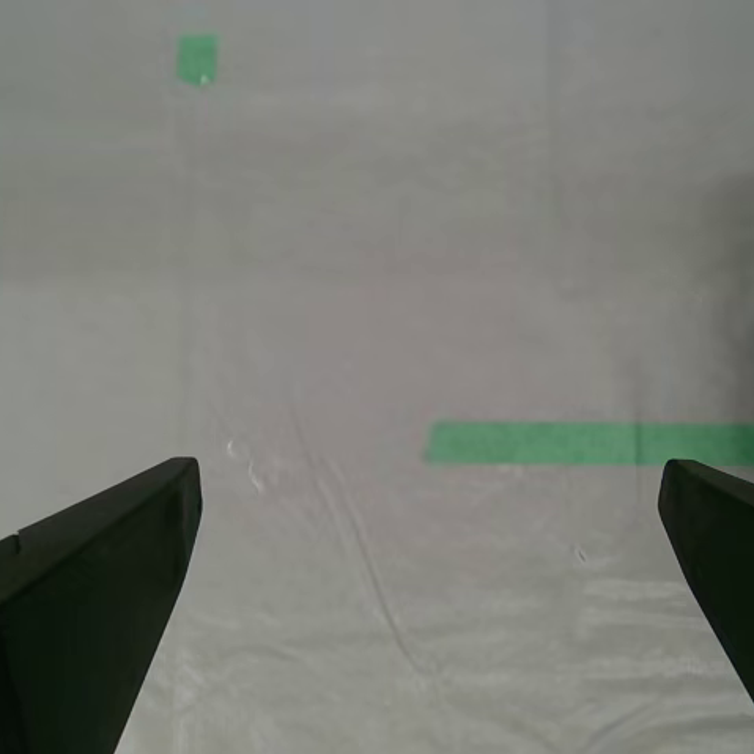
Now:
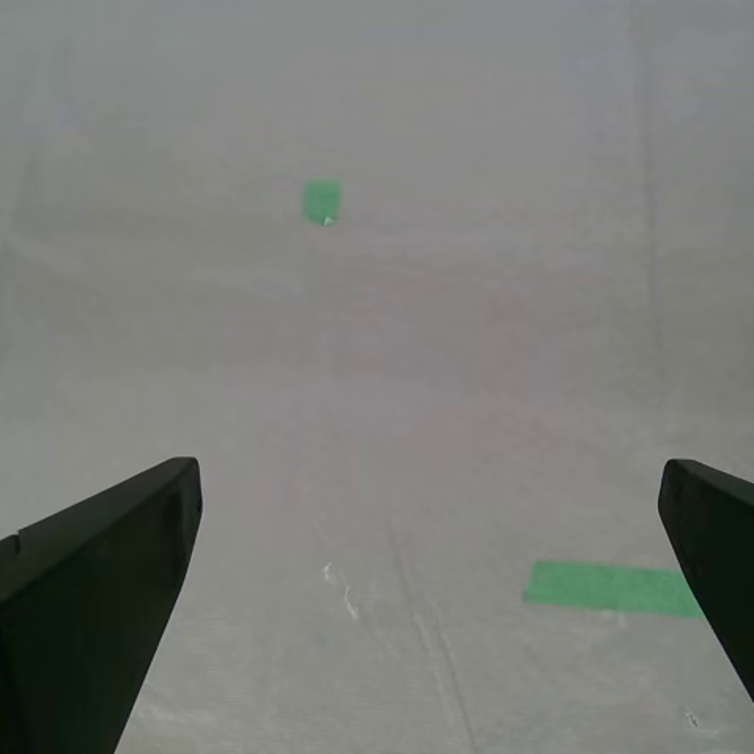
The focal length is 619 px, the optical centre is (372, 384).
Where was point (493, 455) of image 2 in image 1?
[390, 322]
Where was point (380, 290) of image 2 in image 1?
[266, 156]
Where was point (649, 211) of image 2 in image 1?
[550, 51]
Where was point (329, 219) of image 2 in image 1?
[206, 78]
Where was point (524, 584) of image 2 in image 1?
[424, 445]
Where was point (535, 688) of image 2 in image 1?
[436, 540]
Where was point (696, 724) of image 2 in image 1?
[585, 559]
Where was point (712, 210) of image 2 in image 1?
[617, 46]
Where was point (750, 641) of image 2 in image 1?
on the gripper
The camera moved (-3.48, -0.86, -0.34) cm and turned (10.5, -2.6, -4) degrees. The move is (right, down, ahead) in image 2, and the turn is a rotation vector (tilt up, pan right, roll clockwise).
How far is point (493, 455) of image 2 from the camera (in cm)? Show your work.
In image 1: (390, 322)
Lens distortion: small
With the camera's turn undone = (390, 322) rotated by (-10.5, 2.6, 4) degrees = (419, 438)
Shift in x = 419 - 493 = -74 px
Pixels from centre = 419 - 372 = 47 px
Depth = (focal length · move right - pixels from centre · move ahead) / shift = (619 · (-3.48) - 47 · (-0.34)) / (-74) = (-2154.12 - (-15.98)) / (-74) = -2138.14 / (-74) = 28.9 cm
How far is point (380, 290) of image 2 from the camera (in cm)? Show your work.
In image 1: (266, 156)
Lens distortion: small
With the camera's turn undone = (266, 156) rotated by (-10.5, 2.6, 4) degrees = (311, 273)
Shift in x = 311 - 380 = -69 px
Pixels from centre = 311 - 372 = -61 px
Depth = (focal length · move right - pixels from centre · move ahead) / shift = (619 · (-3.48) - (-61) · (-0.34)) / (-69) = (-2154.12 - 20.74) / (-69) = -2174.86 / (-69) = 31.5 cm
